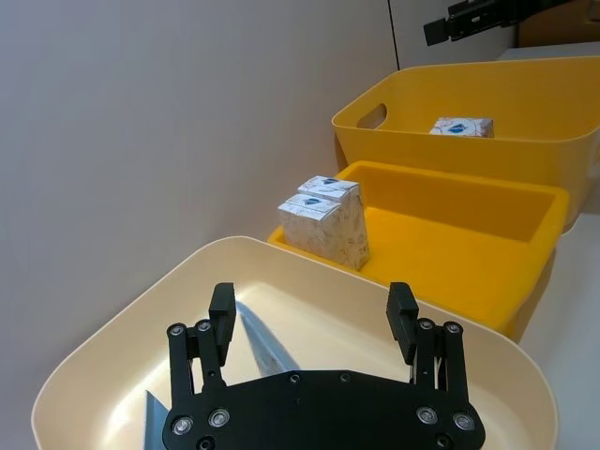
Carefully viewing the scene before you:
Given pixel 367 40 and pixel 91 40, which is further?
pixel 367 40

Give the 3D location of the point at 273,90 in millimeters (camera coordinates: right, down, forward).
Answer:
(-30, -160, 433)

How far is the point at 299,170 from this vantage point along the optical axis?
0.493 m

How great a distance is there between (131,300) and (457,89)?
52.0 centimetres

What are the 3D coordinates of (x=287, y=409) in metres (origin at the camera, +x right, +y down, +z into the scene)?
(-0.004, 0.055, 0.111)

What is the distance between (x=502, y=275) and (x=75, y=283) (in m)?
0.406

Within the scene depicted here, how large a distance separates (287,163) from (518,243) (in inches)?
11.03

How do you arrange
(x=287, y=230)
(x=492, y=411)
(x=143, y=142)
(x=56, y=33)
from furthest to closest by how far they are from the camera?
(x=287, y=230) > (x=143, y=142) > (x=56, y=33) > (x=492, y=411)

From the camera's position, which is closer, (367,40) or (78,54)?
(78,54)

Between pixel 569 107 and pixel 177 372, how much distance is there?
53.4 cm

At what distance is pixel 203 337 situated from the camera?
15.4 cm

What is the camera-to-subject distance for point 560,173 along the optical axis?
329 millimetres

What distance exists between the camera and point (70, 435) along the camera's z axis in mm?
319

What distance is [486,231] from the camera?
1.332 ft

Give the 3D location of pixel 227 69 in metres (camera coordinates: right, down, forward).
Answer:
(-0.075, -0.164, 0.386)

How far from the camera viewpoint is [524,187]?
348 mm

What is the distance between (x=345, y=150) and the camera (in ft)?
1.641

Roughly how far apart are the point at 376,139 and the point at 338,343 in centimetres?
24.1

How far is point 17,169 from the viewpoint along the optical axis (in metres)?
0.284

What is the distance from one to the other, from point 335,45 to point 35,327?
0.459 m

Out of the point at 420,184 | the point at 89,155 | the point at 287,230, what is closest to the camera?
the point at 89,155

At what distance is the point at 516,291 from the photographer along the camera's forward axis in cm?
26.3

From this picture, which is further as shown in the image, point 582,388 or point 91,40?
point 91,40
